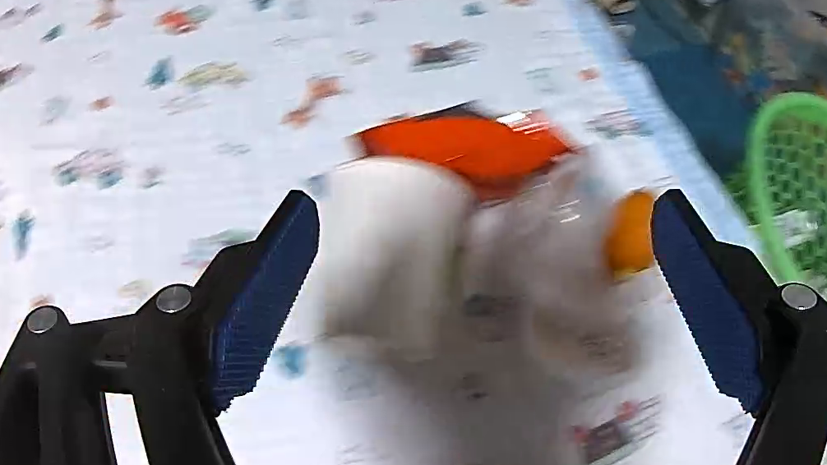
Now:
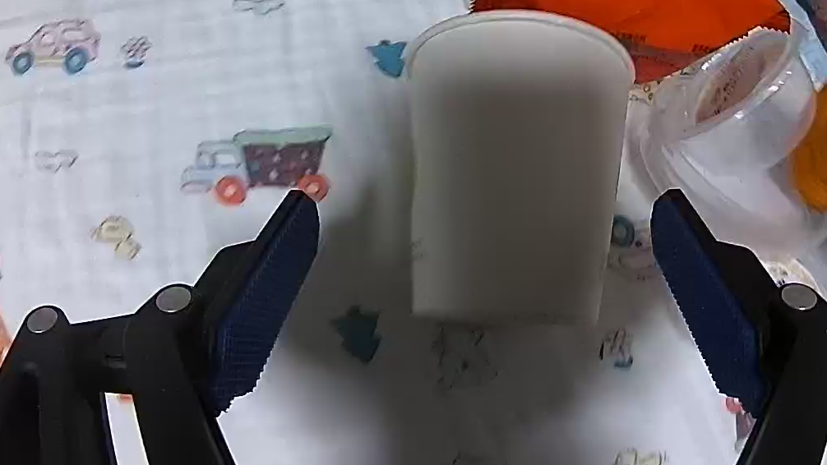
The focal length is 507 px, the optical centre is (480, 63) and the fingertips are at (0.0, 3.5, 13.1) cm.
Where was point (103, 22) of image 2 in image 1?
[126, 153]
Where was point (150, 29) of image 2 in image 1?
[159, 161]
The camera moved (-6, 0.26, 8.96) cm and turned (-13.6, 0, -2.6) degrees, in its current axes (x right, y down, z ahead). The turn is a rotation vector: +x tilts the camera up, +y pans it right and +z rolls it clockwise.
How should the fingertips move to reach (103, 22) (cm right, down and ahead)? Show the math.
In image 1: (126, 153)
Lens distortion: too large to triangulate
Depth ≈ 17.9 cm
Right of the camera ≈ -16.8 cm
Down from the camera ≈ -1.8 cm
Offset = (right, down, depth) − fingertips = (-16.8, -1.8, 17.9) − (0.0, 3.5, 13.1) = (-16.8, -5.3, 4.8) cm
Would the fingertips close on that exact spot? no
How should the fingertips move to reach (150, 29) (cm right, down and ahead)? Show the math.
In image 1: (159, 161)
Lens distortion: too large to triangulate
Depth ≈ 18.3 cm
Right of the camera ≈ -14.2 cm
Down from the camera ≈ -1.5 cm
Offset = (right, down, depth) − fingertips = (-14.2, -1.5, 18.3) − (0.0, 3.5, 13.1) = (-14.2, -5.0, 5.2) cm
Would the fingertips close on that exact spot? no
